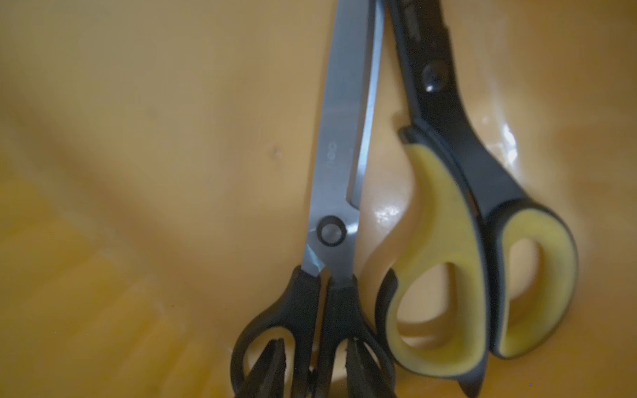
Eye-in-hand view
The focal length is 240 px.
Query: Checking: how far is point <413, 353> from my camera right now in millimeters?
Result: 92
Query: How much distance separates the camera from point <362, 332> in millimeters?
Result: 85
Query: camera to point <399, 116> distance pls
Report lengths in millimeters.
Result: 81
